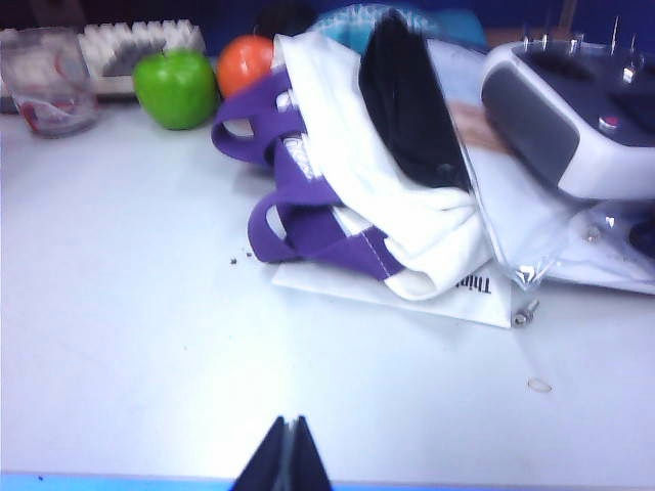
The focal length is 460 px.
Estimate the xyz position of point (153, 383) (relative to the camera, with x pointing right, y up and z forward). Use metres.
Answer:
(-0.095, -0.073, 0.245)

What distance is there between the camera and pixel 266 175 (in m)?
0.412

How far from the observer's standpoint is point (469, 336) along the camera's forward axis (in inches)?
10.35

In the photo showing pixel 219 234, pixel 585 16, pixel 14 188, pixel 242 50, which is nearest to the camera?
pixel 219 234

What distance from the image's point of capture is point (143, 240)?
1.125 ft

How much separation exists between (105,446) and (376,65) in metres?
0.347

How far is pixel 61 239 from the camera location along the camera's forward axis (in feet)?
1.139

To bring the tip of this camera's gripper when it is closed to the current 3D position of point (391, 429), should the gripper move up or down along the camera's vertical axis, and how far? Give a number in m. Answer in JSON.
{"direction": "down", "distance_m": 0.050}

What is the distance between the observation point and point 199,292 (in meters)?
0.298

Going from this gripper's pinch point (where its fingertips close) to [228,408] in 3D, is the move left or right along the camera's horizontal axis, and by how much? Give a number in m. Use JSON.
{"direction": "left", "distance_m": 0.043}

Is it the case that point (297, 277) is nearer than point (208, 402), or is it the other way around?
point (208, 402)

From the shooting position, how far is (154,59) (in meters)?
0.460

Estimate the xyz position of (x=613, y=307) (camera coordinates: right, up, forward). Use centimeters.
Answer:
(16.6, -3.8, 27.7)

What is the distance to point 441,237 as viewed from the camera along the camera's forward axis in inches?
10.67

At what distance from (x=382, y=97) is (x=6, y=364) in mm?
313

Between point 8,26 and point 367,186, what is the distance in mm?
634

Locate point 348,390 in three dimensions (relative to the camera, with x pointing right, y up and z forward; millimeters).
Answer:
(8, -75, 237)

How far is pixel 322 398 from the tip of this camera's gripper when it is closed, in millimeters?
144

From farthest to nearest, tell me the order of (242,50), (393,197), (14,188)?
(242,50), (14,188), (393,197)

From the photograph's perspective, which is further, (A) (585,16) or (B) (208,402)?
(A) (585,16)

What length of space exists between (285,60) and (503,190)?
0.699ft

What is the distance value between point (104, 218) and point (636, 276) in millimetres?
372

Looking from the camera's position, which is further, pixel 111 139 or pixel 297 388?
pixel 111 139

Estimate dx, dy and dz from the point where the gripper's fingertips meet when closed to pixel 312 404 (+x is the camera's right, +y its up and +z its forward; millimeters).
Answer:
(-1, -43, 136)

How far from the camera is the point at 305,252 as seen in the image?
290 mm

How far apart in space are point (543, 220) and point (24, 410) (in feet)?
1.005

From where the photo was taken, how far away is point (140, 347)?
265mm
